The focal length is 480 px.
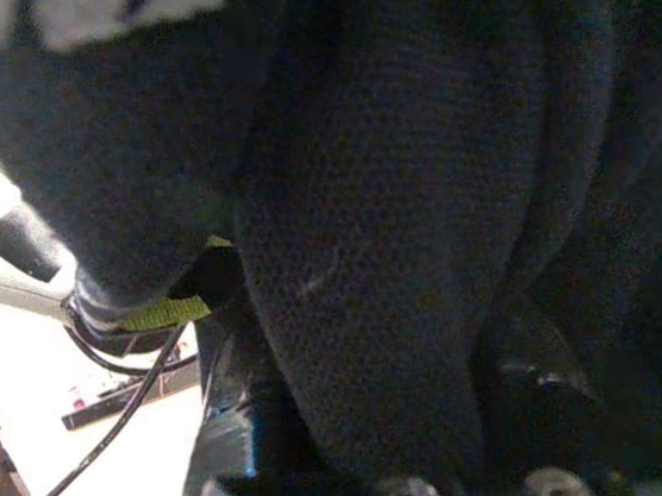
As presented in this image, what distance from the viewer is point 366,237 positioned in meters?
0.051

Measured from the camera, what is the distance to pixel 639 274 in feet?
0.271

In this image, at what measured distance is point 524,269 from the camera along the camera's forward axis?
0.064m

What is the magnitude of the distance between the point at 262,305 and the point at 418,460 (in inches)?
0.99

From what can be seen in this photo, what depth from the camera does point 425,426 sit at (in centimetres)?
5.4

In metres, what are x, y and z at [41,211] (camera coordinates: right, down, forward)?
(-0.038, -0.005, 0.063)

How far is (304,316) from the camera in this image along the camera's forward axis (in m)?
0.053

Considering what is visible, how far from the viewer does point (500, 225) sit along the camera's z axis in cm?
5.7

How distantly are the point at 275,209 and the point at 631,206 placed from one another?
0.058 metres

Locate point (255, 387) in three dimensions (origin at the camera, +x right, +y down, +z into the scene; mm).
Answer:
(-10, 19, 65)

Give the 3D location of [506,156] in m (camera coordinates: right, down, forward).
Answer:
(0.020, -0.011, 0.055)

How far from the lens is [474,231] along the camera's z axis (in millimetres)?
56

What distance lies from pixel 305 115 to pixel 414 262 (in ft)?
0.064

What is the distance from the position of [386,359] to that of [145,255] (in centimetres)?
3.1

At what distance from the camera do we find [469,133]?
0.054 m

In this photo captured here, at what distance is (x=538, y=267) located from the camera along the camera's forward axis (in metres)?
0.064

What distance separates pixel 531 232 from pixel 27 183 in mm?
65
